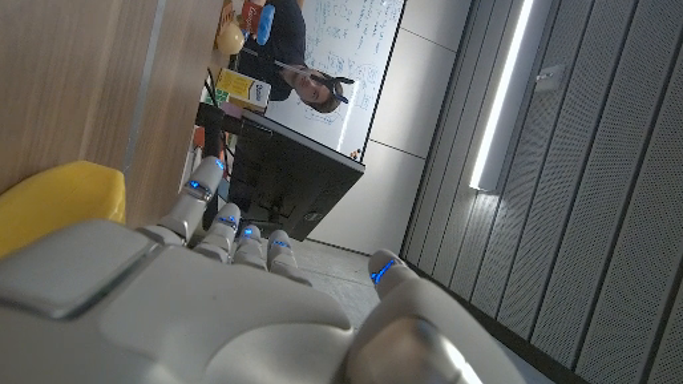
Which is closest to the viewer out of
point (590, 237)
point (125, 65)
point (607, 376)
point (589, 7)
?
point (125, 65)

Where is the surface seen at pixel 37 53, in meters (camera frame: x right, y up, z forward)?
(-0.175, 0.074, 0.154)

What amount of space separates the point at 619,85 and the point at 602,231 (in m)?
0.595

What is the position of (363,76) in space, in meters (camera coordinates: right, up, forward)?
(0.144, 0.751, 2.107)

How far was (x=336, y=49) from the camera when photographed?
2045 mm

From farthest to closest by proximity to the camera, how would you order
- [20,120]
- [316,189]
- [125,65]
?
[316,189]
[125,65]
[20,120]

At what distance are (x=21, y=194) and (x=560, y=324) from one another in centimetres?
174.2

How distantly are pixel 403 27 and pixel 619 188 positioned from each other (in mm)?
1747

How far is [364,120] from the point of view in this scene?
214.6 cm

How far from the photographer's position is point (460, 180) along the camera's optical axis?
2.160 metres

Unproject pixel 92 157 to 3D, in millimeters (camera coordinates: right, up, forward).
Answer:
(-211, 27, 230)

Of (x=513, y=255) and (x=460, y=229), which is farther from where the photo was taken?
(x=460, y=229)

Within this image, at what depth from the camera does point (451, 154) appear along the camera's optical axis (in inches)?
91.06

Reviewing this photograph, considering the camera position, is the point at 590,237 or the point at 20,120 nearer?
the point at 20,120

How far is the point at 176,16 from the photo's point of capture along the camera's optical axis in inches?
13.11

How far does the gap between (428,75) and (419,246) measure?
1290 mm

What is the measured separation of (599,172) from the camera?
138.6cm

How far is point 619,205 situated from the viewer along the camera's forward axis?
129.0 centimetres

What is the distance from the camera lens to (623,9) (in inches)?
57.80

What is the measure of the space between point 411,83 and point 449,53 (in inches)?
15.43

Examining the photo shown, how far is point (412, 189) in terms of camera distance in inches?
101.23

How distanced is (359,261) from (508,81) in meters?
1.426

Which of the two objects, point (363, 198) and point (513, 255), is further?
point (363, 198)
